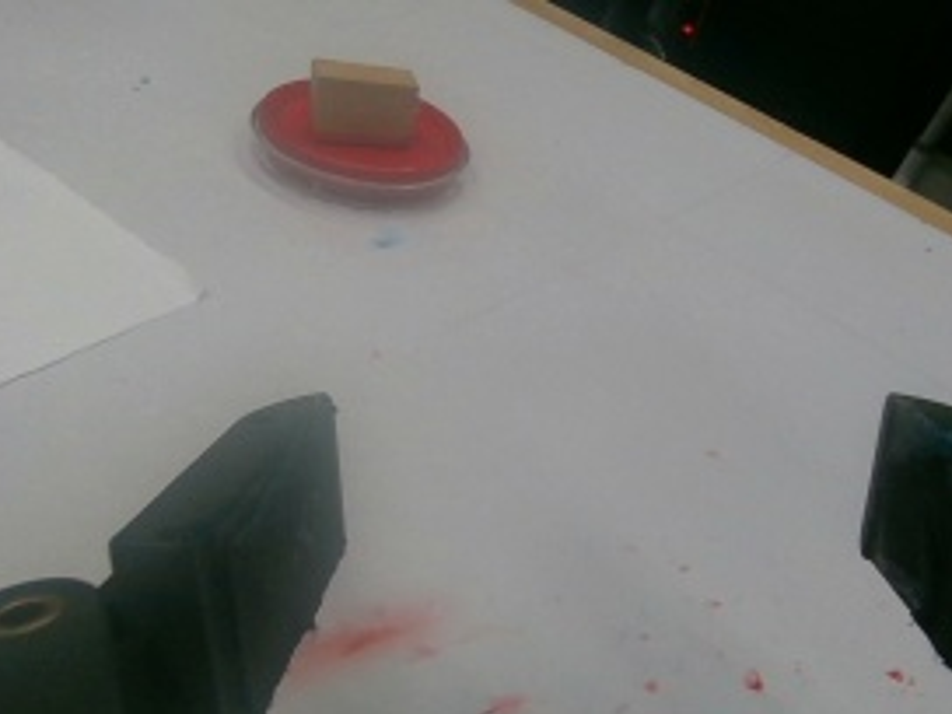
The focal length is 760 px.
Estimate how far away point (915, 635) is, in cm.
19.6
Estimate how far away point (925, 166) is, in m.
1.523
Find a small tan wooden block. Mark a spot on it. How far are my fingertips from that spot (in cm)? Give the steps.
Where the fingertips would meet: pixel (604, 478), depth ≈ 11.2 cm
Small tan wooden block: pixel (362, 106), depth ≈ 26.6 cm
Forward = object depth − fingertip depth = 26.6 − 11.2 = 15.4 cm
Right of the fingertips ≈ -7.2 cm
Down from the fingertips ≈ -11.9 cm
Total distance = √(forward² + right² + down²) = √(15.4² + (-7.2)² + (-11.9)²) = 20.8 cm
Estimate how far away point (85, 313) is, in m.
0.200
